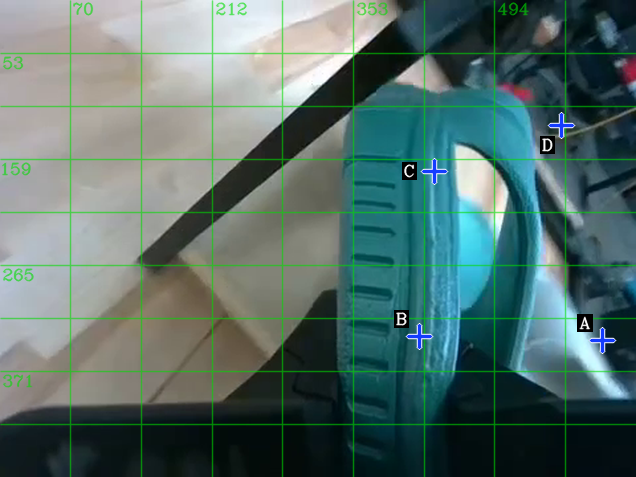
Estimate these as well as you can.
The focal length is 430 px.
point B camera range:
7 centimeters
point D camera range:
421 centimeters
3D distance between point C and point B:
3 centimeters
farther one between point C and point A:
point A
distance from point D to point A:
221 centimeters
